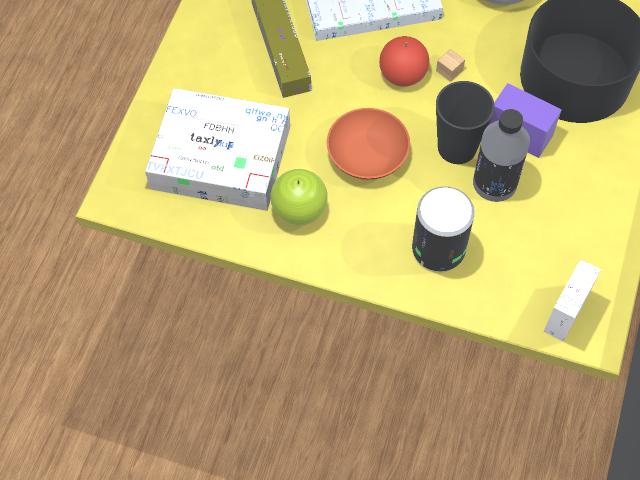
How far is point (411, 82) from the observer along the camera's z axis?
1610mm

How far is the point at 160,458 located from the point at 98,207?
0.921 m

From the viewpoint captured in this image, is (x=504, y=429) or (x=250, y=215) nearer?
(x=250, y=215)

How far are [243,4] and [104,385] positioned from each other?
3.363 ft

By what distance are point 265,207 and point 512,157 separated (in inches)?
13.67

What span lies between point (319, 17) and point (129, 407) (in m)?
1.071

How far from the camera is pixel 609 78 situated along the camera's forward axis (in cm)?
164.3

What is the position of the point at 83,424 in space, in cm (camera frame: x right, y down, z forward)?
(-50.6, 39.5, 235.7)

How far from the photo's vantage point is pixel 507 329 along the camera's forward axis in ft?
4.790

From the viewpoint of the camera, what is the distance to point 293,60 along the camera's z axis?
162.1cm

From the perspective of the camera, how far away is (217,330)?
96.70 inches

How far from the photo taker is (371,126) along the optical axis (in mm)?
1600

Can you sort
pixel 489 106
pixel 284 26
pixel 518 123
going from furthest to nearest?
pixel 284 26
pixel 489 106
pixel 518 123

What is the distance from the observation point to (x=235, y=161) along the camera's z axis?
1527 millimetres

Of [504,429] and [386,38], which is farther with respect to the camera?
[504,429]

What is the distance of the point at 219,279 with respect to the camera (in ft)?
8.251

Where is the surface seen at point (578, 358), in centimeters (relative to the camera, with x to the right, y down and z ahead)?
(33.8, 15.5, 144.0)
